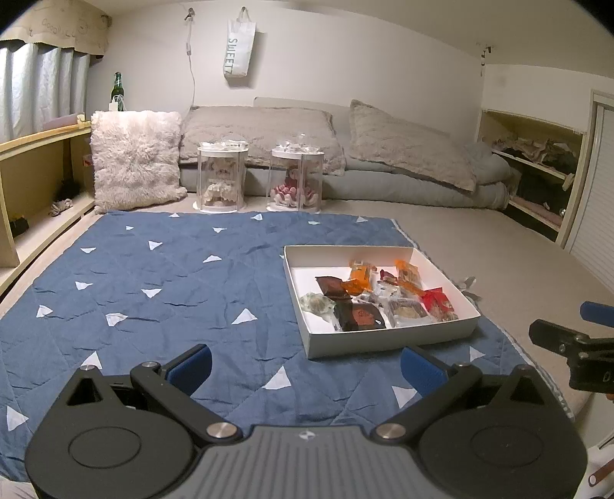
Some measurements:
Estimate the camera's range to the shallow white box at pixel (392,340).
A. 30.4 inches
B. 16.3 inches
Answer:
B. 16.3 inches
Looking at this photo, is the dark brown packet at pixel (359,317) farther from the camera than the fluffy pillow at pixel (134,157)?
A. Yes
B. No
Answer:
B. No
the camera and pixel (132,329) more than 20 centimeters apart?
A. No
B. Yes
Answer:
B. Yes
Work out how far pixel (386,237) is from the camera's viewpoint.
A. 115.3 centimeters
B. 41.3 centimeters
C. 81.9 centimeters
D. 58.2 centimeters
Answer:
C. 81.9 centimeters
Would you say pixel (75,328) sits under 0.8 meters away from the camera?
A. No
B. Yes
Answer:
B. Yes
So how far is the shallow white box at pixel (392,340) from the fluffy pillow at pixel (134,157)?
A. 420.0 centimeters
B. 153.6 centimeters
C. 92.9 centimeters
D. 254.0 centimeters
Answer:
C. 92.9 centimeters
